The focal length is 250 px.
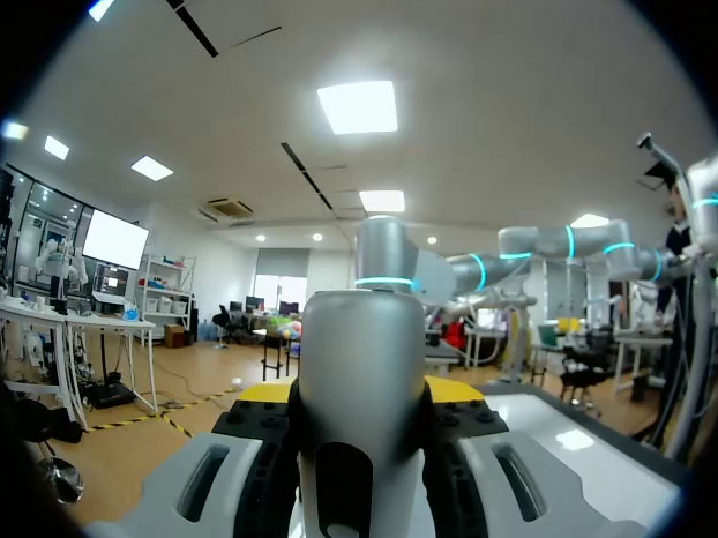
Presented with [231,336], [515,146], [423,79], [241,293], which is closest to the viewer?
[423,79]

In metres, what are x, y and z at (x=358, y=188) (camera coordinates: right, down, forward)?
(-0.011, -1.098, 3.225)

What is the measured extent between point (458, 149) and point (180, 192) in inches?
162.41

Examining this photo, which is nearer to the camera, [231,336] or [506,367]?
[506,367]

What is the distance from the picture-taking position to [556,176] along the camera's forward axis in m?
2.087

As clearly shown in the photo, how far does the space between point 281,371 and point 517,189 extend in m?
4.060

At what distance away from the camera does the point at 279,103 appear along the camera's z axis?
1686mm

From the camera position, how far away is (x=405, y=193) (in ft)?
10.602

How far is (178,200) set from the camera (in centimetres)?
343.6

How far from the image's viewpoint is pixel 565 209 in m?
2.746

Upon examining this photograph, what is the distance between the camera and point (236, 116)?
5.768ft

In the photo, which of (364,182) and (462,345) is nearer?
(364,182)

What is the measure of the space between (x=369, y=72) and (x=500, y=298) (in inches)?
77.08

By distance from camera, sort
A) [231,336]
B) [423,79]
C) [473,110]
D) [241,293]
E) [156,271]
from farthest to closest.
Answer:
1. [241,293]
2. [231,336]
3. [156,271]
4. [473,110]
5. [423,79]

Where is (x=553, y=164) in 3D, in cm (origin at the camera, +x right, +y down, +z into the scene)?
(218.5, -120.3, 192.3)

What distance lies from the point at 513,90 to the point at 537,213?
2524 mm

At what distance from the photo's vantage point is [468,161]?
2329mm

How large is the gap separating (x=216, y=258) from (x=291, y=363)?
3.246 m

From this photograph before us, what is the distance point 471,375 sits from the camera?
342.2cm

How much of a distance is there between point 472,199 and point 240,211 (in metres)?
3.898

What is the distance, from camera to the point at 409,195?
130.03 inches

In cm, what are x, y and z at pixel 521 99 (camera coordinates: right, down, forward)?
(130.9, -139.8, 130.2)

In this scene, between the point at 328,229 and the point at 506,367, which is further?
the point at 328,229
